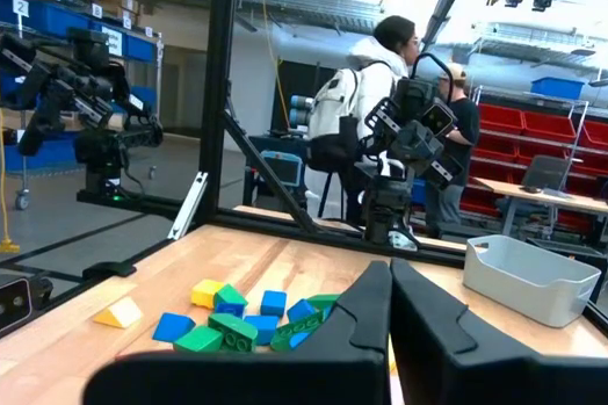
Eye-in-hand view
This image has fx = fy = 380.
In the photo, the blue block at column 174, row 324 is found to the left of the gripper.
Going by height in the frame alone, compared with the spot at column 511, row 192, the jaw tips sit lower.
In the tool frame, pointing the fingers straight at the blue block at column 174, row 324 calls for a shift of 21 cm left and 21 cm down.
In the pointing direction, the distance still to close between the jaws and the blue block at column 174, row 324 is 25 cm.
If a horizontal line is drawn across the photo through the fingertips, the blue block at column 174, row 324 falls below it.
